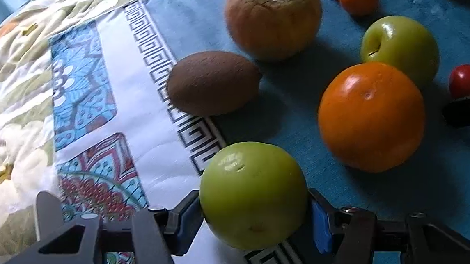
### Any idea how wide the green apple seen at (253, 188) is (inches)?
The green apple seen at (253, 188): about 1.9 in.

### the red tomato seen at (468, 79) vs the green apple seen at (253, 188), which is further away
Farther: the red tomato

